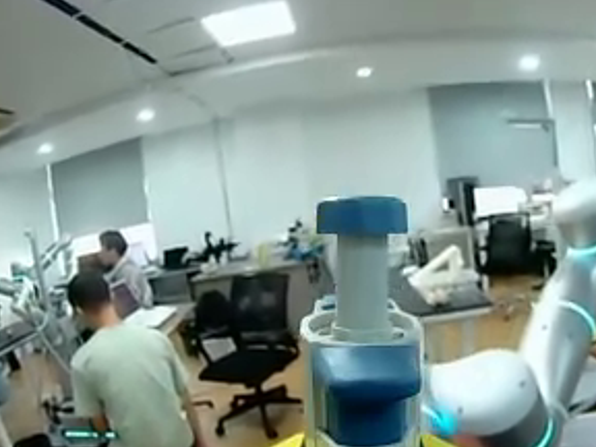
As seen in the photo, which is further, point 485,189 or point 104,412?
point 485,189

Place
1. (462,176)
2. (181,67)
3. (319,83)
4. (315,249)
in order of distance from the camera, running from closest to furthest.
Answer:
(181,67) → (315,249) → (319,83) → (462,176)

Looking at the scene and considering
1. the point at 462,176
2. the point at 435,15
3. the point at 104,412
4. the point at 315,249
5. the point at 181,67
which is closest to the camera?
the point at 104,412

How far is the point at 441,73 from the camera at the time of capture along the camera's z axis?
15.337 feet

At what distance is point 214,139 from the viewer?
17.877ft

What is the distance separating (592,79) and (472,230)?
2.954 metres

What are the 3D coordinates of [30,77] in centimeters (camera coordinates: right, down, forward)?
(-207.9, -116.2, 279.6)

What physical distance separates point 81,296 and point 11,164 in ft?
14.803

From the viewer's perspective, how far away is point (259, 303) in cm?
300.8

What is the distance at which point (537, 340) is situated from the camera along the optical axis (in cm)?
49.4

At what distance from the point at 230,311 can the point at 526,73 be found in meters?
4.410

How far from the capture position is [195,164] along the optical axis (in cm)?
548.5

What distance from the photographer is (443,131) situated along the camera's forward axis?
523.7cm

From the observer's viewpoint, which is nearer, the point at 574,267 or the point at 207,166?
the point at 574,267

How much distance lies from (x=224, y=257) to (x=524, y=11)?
3807 mm

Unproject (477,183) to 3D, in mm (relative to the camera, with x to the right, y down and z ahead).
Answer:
(2221, -542, 5182)

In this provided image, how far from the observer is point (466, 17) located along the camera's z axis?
10.512ft

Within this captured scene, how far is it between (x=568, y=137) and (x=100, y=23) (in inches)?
217.14

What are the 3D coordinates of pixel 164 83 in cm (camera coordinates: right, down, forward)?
(-123.6, -128.6, 376.1)

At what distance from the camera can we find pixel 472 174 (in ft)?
17.153

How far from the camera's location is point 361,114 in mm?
5295

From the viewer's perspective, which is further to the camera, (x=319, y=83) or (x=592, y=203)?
(x=319, y=83)

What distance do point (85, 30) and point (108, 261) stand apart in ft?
5.152
